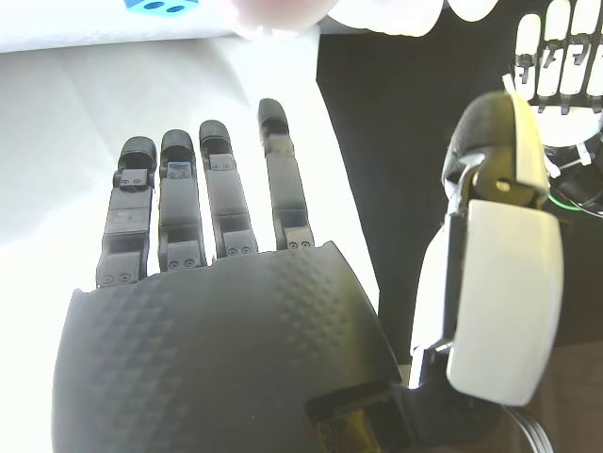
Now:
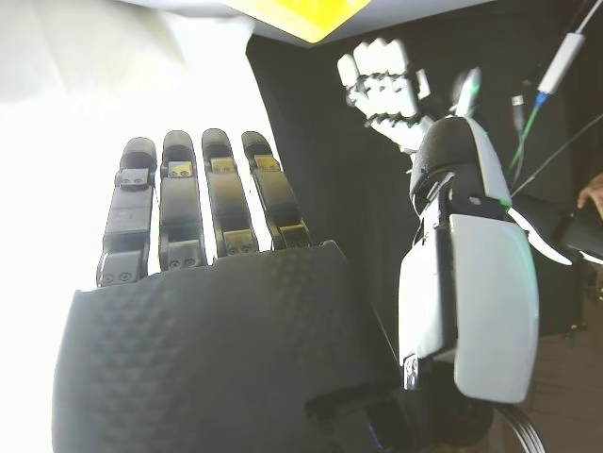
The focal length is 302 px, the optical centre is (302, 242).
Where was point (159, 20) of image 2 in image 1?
[213, 50]
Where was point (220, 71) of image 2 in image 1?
[283, 98]
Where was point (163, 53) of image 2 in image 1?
[220, 90]
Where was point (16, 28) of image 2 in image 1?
[60, 109]
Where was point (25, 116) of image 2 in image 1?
[86, 209]
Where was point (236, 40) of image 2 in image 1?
[301, 58]
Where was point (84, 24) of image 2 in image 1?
[132, 80]
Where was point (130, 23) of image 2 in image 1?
[182, 63]
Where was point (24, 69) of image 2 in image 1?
[76, 156]
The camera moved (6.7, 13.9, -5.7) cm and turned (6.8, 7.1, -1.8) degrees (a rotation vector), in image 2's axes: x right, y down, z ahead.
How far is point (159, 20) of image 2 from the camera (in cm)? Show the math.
In image 1: (213, 50)
Lens distortion: too large to triangulate
Estimated depth ≈ 44.9 cm
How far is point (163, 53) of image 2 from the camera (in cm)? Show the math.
In image 1: (220, 90)
Lens distortion: too large to triangulate
Estimated depth ≈ 45.7 cm
